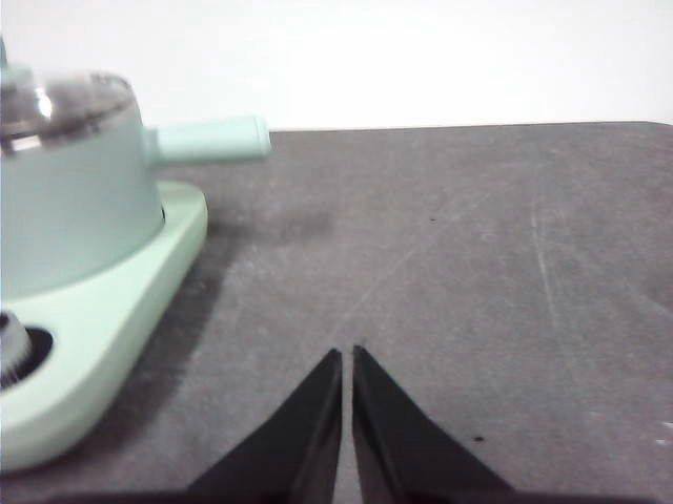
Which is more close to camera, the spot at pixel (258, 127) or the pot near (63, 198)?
The pot near (63, 198) is in front.
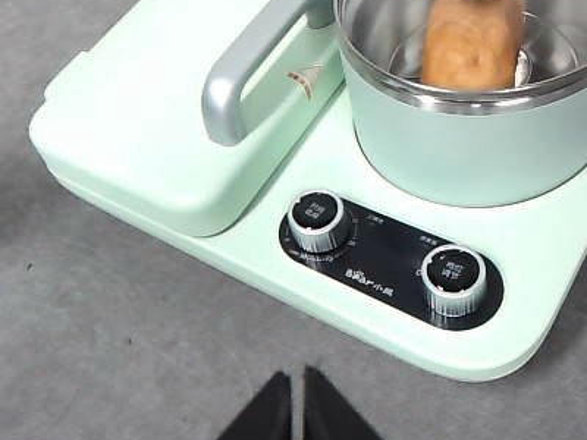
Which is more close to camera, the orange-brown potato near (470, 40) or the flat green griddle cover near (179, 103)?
The orange-brown potato is in front.
